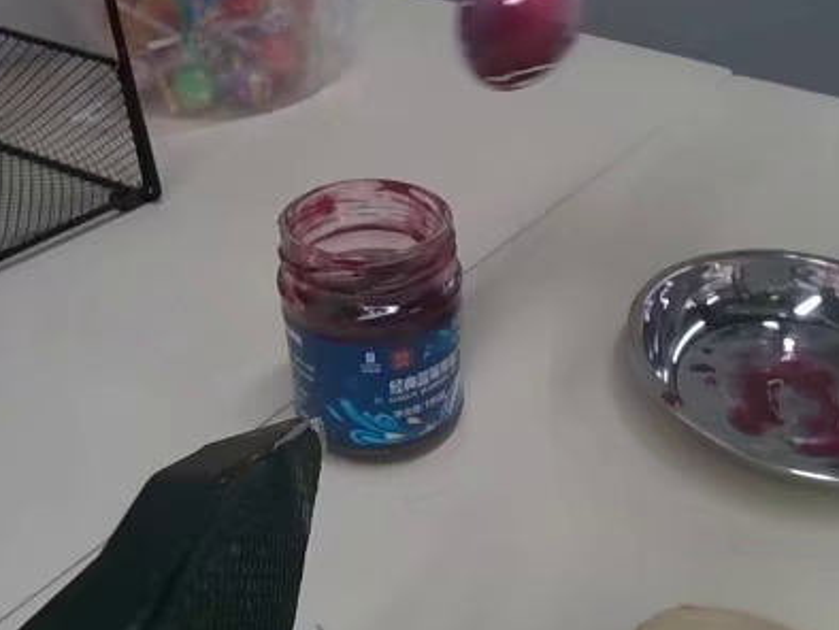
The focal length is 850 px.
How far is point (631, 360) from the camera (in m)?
0.31
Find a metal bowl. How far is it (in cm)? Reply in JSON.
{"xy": [797, 358], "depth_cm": 33.9}
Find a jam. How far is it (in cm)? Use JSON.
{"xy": [367, 245], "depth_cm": 25.9}
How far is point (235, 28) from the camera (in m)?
0.49
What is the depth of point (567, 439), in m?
0.30
